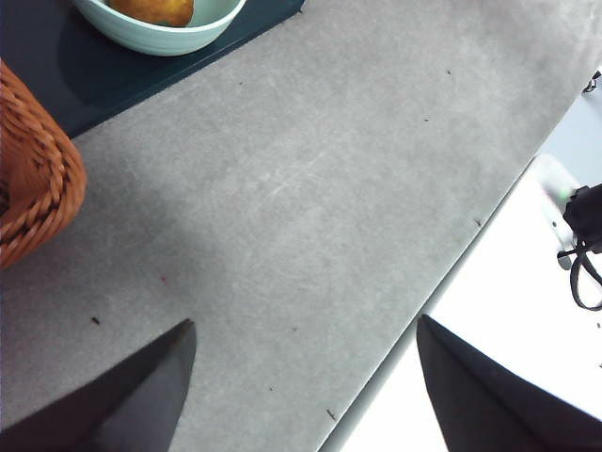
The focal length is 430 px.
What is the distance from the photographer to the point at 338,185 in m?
0.341

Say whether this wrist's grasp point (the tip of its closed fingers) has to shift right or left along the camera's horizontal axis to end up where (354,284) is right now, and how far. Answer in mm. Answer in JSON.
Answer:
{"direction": "right", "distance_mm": 34}

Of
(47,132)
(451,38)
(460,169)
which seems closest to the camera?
(47,132)

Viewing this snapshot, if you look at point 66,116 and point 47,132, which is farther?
point 66,116

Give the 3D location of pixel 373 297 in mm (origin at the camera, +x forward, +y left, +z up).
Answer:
(325, -50, -54)

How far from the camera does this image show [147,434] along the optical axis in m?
0.093

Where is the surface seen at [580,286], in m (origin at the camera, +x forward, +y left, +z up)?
(0.428, -0.272, -0.060)

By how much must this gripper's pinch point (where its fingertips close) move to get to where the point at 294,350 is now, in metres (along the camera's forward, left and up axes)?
(0.164, 0.010, -0.054)

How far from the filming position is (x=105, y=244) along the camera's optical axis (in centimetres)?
25.7

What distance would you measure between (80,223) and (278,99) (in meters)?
0.173

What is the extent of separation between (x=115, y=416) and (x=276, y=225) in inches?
9.09

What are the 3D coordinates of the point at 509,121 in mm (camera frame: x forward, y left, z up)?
(457, -214, 111)

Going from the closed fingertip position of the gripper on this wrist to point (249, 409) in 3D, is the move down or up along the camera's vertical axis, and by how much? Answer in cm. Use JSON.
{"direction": "down", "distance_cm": 8.3}

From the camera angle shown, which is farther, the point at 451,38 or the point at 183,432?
the point at 451,38

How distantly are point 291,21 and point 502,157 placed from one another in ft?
0.807

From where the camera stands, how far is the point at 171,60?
30.6 cm

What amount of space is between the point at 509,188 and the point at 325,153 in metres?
0.203

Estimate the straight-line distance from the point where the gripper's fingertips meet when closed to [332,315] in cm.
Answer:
18.7

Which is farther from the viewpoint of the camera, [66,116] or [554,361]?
[554,361]

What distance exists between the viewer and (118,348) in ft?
0.802

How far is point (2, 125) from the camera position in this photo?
0.209m

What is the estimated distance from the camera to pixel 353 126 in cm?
36.5

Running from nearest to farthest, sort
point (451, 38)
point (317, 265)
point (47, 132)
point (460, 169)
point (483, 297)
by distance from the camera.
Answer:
point (47, 132) → point (317, 265) → point (483, 297) → point (460, 169) → point (451, 38)

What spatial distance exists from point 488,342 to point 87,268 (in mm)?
308

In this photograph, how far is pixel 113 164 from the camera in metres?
0.272

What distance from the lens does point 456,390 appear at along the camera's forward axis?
0.313 ft

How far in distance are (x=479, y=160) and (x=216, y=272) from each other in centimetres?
28.3
